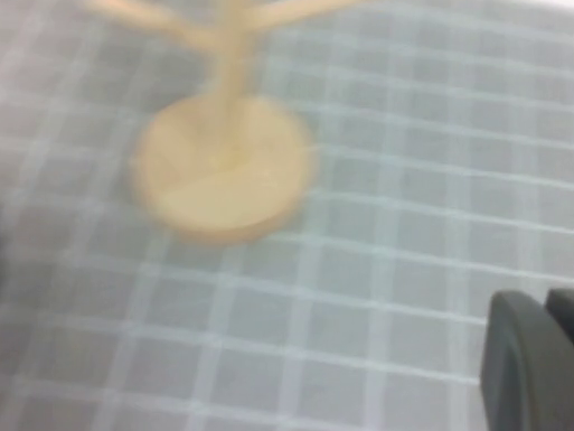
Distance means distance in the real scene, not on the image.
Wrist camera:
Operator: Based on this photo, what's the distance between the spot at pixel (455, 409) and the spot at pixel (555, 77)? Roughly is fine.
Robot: 31 centimeters.
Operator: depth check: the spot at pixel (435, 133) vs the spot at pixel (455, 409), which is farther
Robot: The spot at pixel (435, 133).
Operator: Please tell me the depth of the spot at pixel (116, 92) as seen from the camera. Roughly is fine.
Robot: 50 centimeters.
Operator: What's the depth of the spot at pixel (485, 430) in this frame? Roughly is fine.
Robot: 38 centimeters.
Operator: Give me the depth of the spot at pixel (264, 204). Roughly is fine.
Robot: 44 centimeters.
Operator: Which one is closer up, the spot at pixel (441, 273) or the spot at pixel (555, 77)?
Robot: The spot at pixel (441, 273).
